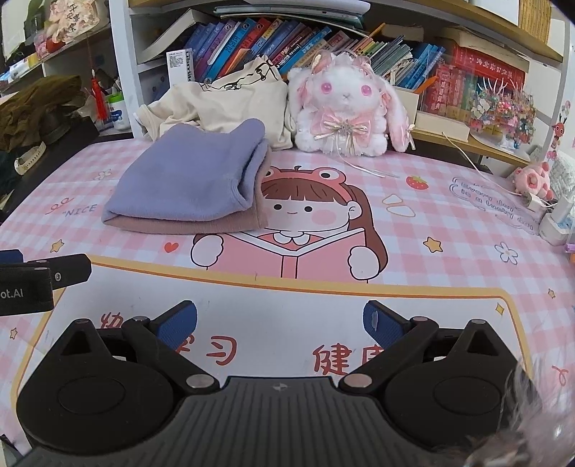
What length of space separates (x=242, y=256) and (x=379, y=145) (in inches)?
11.89

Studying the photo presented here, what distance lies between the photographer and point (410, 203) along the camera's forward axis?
336 millimetres

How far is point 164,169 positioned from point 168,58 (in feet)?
0.937

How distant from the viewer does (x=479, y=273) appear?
24.2 cm

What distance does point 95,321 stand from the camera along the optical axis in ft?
0.677

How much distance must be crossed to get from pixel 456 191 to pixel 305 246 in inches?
11.40

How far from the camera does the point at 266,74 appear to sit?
44.9 cm

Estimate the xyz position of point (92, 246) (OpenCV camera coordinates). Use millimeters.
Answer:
(-236, 10, 282)

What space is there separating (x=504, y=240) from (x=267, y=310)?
0.341 m

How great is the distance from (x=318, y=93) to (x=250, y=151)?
6.13 inches

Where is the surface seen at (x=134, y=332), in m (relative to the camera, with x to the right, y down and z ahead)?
(-0.047, 0.031, 0.075)

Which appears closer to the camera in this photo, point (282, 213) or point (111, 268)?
point (111, 268)

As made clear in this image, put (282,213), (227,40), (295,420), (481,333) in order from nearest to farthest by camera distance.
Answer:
(295,420) < (481,333) < (282,213) < (227,40)

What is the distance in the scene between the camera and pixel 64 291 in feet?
0.753

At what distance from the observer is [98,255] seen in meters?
0.270

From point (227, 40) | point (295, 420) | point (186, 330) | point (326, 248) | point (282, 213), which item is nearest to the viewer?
point (295, 420)

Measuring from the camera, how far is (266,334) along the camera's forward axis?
20.8cm

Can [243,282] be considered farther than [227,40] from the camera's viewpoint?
No

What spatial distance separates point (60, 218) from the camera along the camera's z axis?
327mm

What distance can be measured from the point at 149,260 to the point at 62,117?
0.577m

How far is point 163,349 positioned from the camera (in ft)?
0.223

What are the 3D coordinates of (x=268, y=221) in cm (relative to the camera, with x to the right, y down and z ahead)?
(-1.1, -2.0, 30.9)

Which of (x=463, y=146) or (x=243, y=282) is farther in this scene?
(x=463, y=146)
